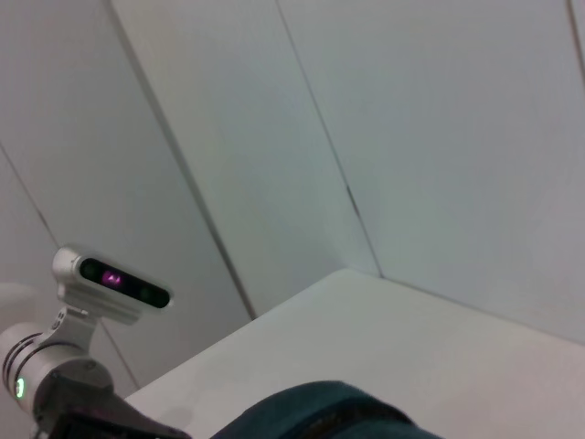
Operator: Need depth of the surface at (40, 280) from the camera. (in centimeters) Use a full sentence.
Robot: The camera sees the surface at (40, 280) at a depth of 137 cm.
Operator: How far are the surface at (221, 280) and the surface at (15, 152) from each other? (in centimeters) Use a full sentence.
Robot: From the surface at (221, 280) to the surface at (15, 152) it is 59 cm.
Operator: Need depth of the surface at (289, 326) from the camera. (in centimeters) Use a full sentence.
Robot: The z-distance from the camera to the surface at (289, 326) is 82 cm.
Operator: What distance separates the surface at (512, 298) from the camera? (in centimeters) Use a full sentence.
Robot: The distance between the lens and the surface at (512, 298) is 59 cm.
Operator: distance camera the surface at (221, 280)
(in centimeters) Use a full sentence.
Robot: The surface at (221, 280) appears at a camera distance of 152 cm.
